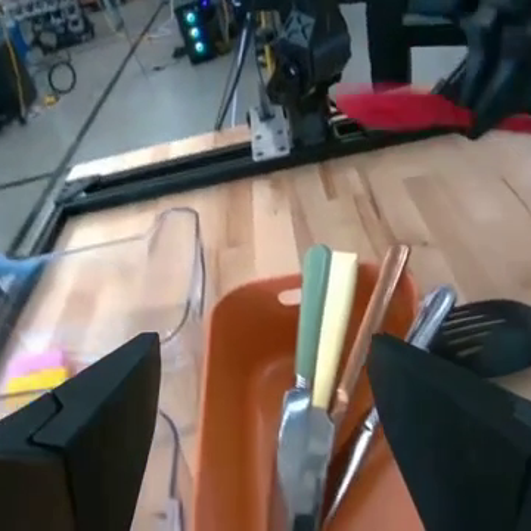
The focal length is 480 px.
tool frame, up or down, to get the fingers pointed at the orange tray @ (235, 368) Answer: down
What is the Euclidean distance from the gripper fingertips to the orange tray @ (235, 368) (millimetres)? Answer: 249 mm
